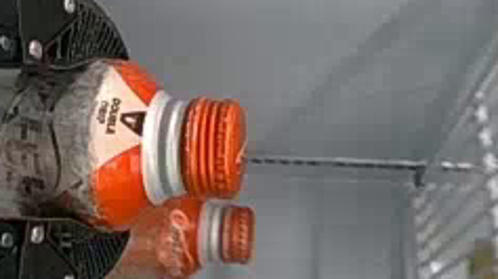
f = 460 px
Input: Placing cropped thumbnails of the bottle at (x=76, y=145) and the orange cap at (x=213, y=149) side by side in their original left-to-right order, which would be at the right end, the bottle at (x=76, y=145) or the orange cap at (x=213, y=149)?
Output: The orange cap
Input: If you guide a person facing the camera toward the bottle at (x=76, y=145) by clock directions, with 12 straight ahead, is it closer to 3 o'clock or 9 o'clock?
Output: 3 o'clock
